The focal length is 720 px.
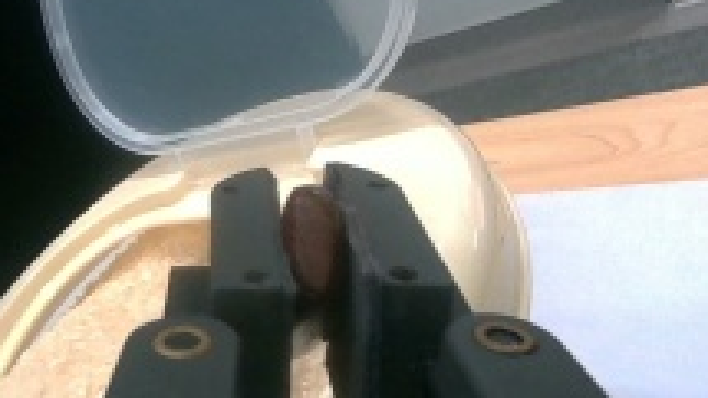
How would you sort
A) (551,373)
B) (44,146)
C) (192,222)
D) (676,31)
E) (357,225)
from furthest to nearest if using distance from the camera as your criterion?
(676,31), (44,146), (192,222), (357,225), (551,373)

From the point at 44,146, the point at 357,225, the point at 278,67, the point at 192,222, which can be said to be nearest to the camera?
the point at 357,225

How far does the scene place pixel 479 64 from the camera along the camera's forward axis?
1.98 metres

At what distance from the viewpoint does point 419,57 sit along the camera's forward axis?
213.7 centimetres

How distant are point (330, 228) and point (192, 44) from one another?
169 millimetres

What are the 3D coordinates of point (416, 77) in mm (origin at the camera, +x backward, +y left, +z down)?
(-2067, -167, -344)

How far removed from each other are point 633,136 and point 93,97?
0.30 meters

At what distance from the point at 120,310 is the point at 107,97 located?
0.09 metres

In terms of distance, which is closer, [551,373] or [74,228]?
[551,373]

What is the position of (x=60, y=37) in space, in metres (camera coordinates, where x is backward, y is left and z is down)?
(-0.274, 0.118, -0.065)

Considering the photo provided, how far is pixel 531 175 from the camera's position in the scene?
443 mm

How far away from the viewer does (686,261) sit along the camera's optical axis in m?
0.33

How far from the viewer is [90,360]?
224 millimetres

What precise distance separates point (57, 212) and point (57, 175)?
2.83 inches

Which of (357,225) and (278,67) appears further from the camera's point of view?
(278,67)

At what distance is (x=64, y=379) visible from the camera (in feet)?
0.71

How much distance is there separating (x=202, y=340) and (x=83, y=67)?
23.7 centimetres

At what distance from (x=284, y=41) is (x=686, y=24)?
5.566ft

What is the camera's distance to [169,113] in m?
0.27

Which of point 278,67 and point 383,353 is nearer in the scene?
point 383,353

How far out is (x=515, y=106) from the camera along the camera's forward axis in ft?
5.77

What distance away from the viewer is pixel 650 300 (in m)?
0.32

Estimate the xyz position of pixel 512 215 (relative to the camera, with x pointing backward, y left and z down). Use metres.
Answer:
(-0.190, -0.039, 0.004)
